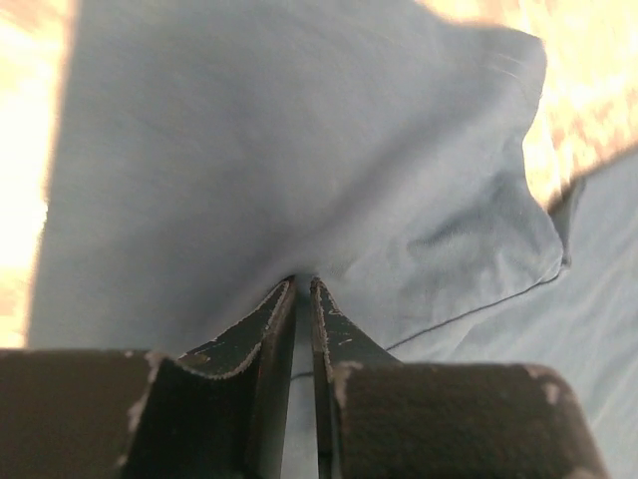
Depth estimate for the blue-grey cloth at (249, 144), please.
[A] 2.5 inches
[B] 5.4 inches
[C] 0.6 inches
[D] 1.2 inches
[B] 5.4 inches
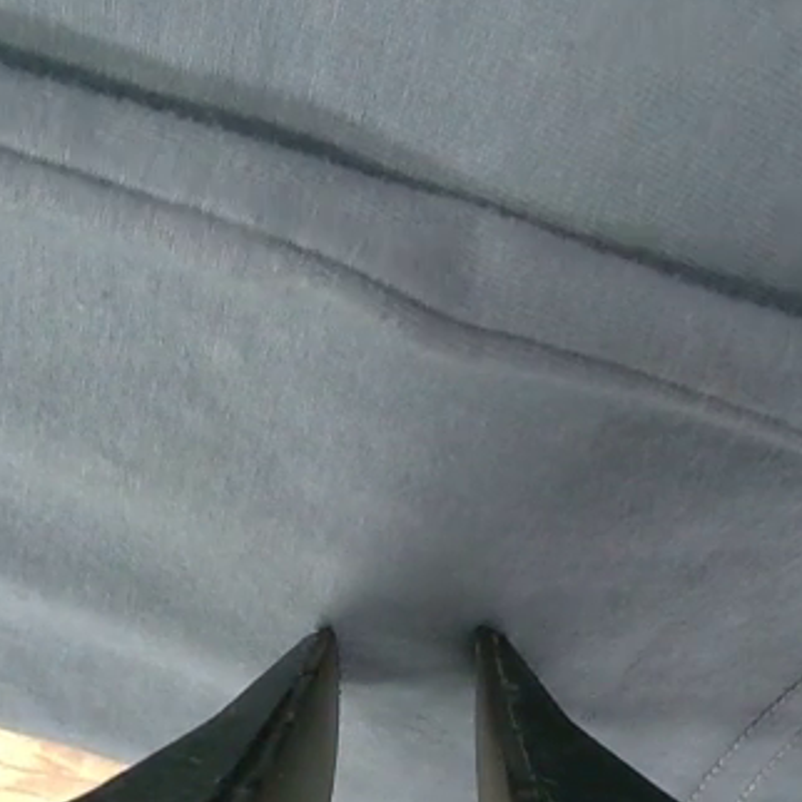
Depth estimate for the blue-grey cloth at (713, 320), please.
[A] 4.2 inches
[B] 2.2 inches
[A] 4.2 inches
